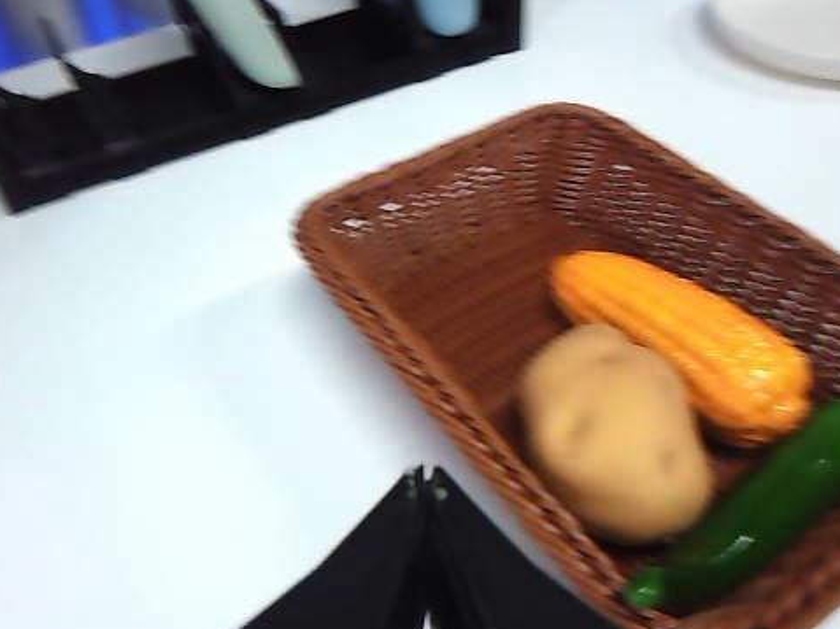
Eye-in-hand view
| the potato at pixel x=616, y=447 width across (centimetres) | 6.1 |
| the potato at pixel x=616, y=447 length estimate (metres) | 0.089 |
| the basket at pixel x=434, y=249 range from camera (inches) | 17.8 |
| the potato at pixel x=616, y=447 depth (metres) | 0.285 |
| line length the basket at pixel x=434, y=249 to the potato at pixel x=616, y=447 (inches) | 7.9 |
